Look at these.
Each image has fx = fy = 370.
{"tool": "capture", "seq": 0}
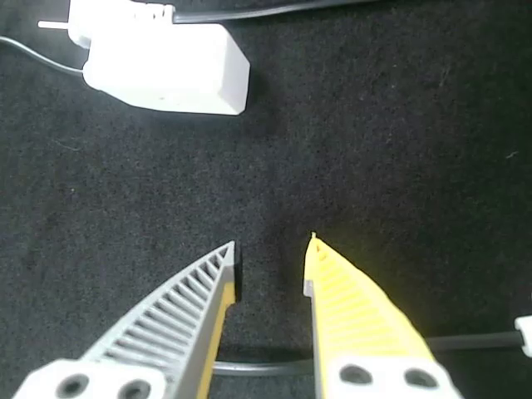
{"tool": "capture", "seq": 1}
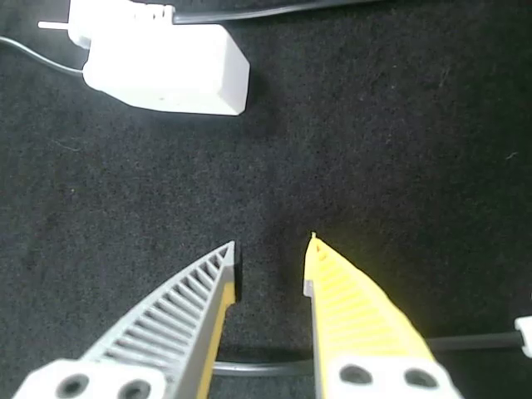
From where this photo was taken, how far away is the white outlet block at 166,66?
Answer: Approx. 0.143 m.
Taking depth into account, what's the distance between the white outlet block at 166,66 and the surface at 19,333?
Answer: Approx. 0.172 m.
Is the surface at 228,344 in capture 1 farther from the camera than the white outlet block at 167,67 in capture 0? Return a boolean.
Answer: True
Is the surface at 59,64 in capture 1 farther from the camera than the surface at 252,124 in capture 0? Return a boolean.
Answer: True
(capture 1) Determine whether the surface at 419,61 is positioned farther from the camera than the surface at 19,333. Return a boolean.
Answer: False
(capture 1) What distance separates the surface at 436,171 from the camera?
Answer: Approx. 0.155 m.
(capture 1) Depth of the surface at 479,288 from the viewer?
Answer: Approx. 0.147 m.
